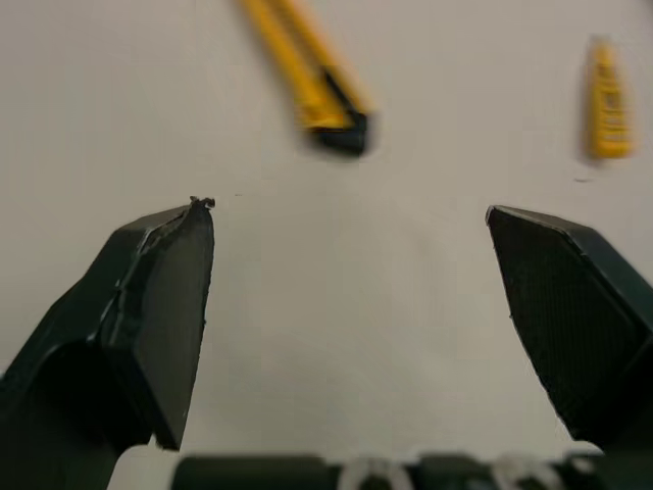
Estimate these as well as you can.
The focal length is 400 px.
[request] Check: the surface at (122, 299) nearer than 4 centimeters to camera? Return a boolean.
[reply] False
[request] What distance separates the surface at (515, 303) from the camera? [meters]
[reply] 0.087 meters.
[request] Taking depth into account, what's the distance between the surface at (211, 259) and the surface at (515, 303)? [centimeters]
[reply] 7.2 centimeters.
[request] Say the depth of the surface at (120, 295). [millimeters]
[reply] 58 millimeters.
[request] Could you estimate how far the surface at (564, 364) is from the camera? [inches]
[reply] 2.7 inches.
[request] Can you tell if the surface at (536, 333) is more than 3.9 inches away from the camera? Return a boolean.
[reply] False
